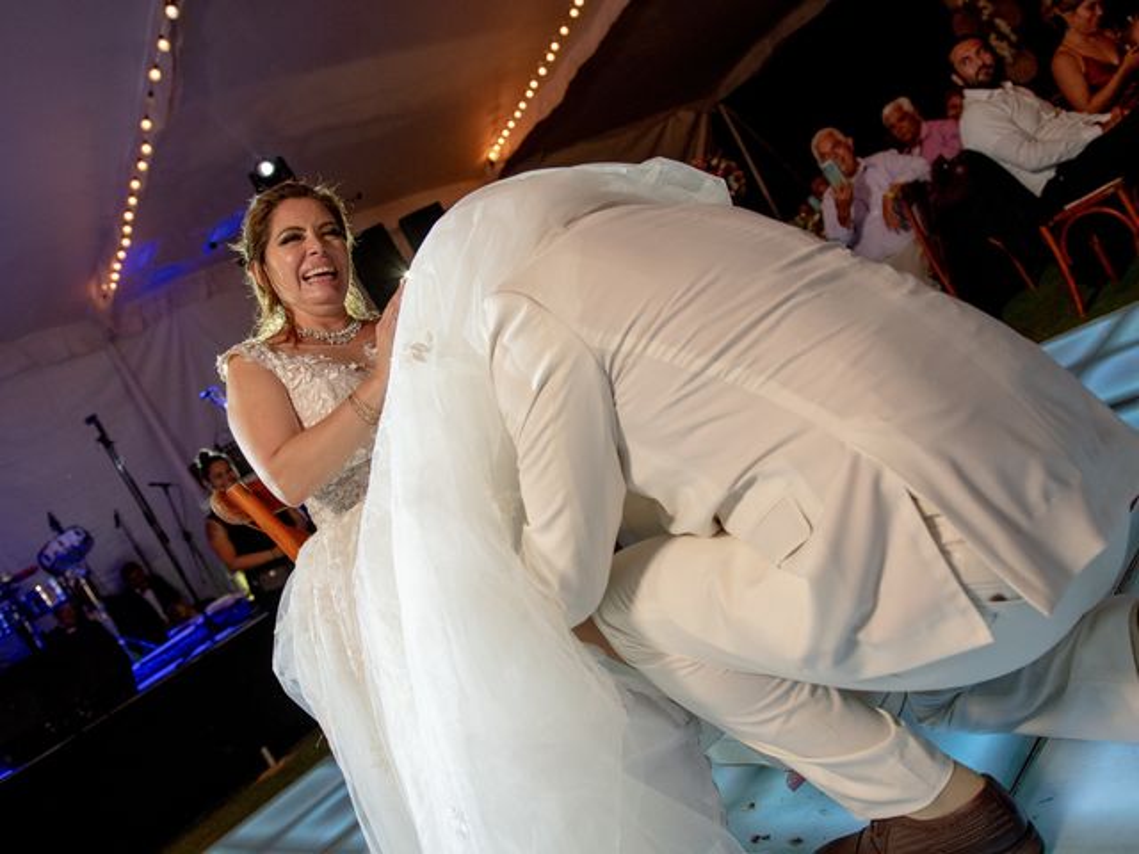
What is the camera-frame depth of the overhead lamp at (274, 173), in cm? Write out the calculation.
Edge pixels: (249, 181), (289, 164)
Actual size parallel to the image plane ≈ 22.2 cm
Size in the image = √((289 − 249)² + (181 − 164)²) = 43 px
Focal length ≈ 970 px
Distance = focal length × actual size / size in the image = 970 × 22.2 / 43 = 500.8 cm
